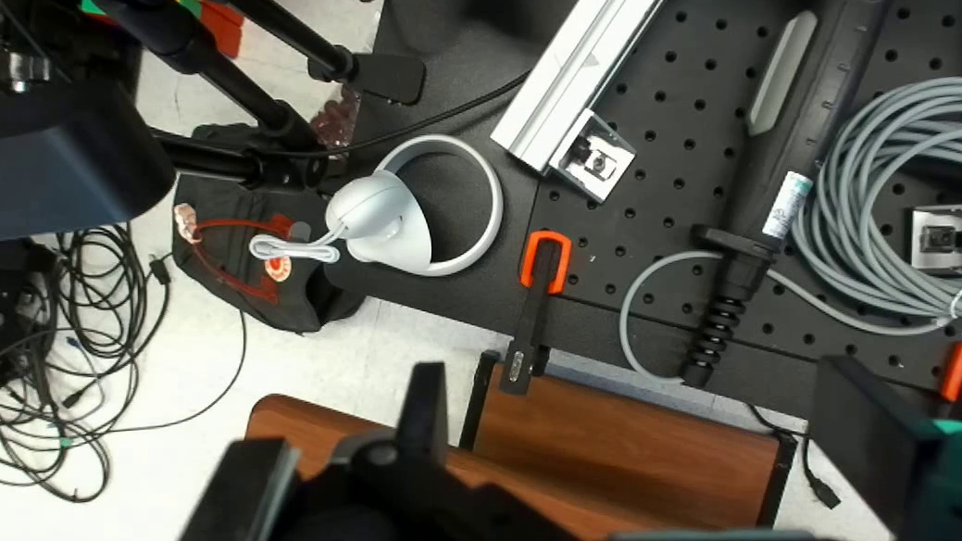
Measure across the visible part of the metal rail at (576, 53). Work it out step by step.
True size ≈ 4.6 cm
Endpoints: (553, 38), (611, 76)
Apparent size = √((611 - 553)² + (76 - 38)²) = 69 px
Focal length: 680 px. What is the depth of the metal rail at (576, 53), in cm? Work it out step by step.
Depth = focal length · true size / apparent size = 680 · 4.6 / 69 = 45.3 cm
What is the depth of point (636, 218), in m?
0.470
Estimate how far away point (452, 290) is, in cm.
50.6
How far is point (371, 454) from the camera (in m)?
0.116
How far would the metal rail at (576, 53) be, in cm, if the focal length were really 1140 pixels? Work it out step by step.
Depth = focal length · true size / apparent size = 1140 · 4.6 / 69 = 76.0 cm
